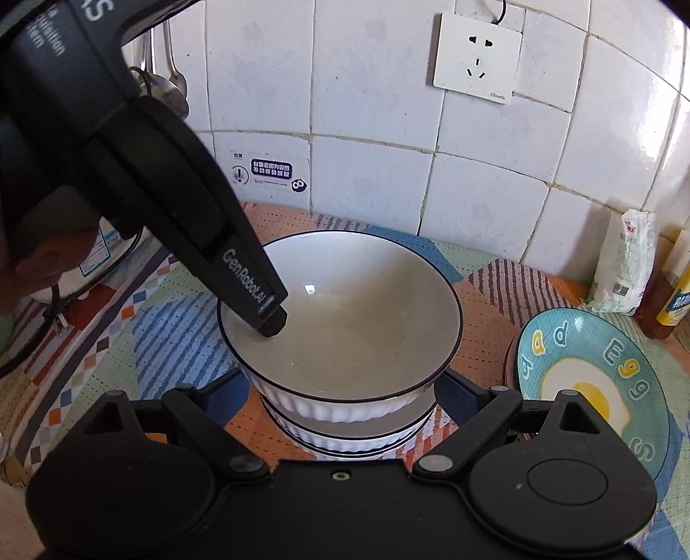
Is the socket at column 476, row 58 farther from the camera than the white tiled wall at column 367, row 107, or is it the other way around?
The white tiled wall
